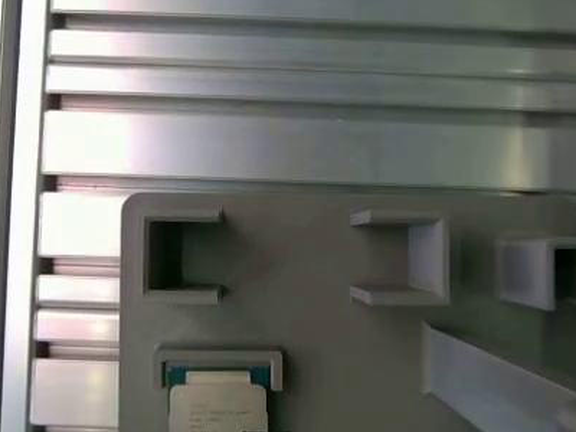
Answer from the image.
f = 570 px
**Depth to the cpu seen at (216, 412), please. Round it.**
25 centimetres

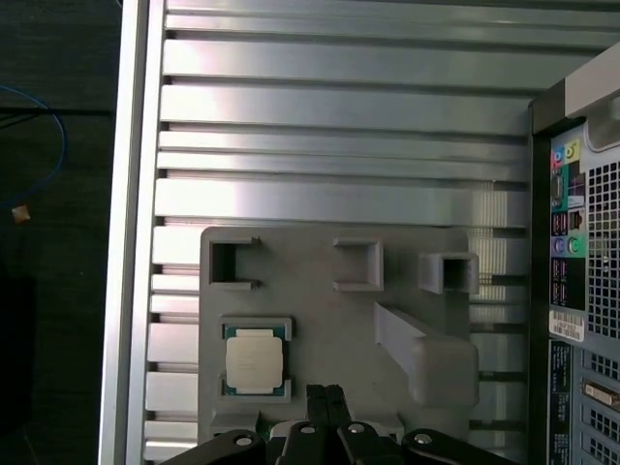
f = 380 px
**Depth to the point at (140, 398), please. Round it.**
31 centimetres

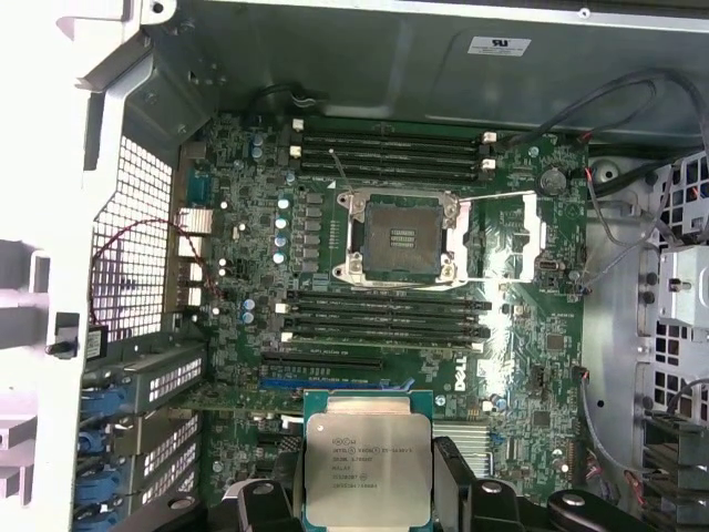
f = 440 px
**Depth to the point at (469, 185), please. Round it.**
34 centimetres

